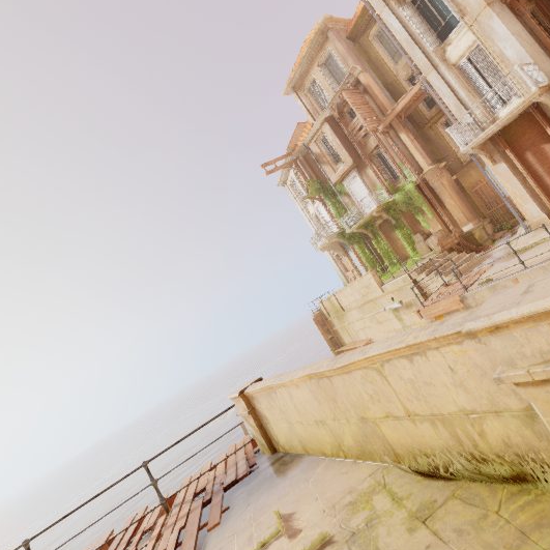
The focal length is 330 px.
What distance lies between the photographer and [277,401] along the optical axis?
5081mm

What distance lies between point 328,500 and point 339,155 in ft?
79.3

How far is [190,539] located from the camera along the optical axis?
448cm

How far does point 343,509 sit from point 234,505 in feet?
7.33

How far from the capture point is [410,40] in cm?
1437

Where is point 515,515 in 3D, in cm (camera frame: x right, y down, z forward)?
(155, 153, 210)

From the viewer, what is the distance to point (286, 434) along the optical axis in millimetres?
5280

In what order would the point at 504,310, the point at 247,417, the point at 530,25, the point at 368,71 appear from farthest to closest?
the point at 368,71
the point at 530,25
the point at 247,417
the point at 504,310

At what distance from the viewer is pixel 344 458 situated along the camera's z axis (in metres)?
4.16

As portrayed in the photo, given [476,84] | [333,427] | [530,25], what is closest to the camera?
[333,427]

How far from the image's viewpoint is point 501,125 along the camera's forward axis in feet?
40.4

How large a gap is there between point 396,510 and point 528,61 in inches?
611

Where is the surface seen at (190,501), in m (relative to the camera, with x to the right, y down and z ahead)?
(-1.38, 3.75, 5.76)

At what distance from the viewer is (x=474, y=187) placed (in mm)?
19577

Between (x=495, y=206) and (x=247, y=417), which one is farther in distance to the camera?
(x=495, y=206)

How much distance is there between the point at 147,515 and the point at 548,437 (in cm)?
692

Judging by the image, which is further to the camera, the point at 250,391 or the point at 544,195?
the point at 544,195

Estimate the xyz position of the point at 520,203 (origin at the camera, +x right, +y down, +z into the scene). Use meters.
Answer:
(10.49, -3.06, 13.37)

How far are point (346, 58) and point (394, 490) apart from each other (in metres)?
24.6

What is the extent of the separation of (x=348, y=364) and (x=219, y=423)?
222 feet

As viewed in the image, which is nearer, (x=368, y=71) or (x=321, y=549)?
(x=321, y=549)

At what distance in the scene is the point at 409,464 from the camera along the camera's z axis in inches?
114

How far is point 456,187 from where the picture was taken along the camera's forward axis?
65.8 ft
